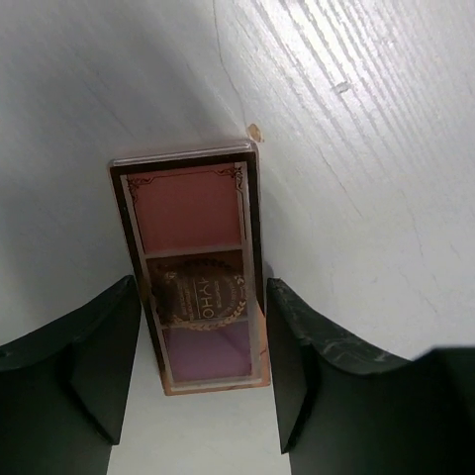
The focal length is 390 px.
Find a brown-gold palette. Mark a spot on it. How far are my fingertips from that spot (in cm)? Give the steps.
Where the fingertips would meet: pixel (203, 285), depth: about 14.9 cm
Brown-gold palette: pixel (188, 203), depth: about 12.8 cm
Forward = object depth - fingertip depth = 12.8 - 14.9 = -2.1 cm
Right of the fingertips: about -0.4 cm
Down from the fingertips: about -2.9 cm
Distance = sqrt(forward^2 + right^2 + down^2) = sqrt((-2.1)^2 + (-0.4)^2 + (-2.9)^2) = 3.6 cm
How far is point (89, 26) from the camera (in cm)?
10.6
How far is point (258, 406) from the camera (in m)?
0.188
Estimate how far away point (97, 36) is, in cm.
10.8
